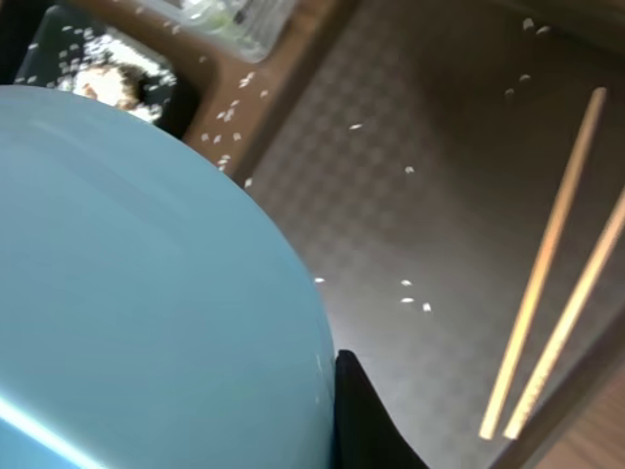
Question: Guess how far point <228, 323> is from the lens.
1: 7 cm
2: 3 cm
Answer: 1: 7 cm

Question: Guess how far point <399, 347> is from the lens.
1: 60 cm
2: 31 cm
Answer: 2: 31 cm

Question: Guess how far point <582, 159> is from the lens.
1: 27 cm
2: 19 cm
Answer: 1: 27 cm

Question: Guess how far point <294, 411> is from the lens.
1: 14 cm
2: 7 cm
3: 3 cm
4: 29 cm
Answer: 2: 7 cm

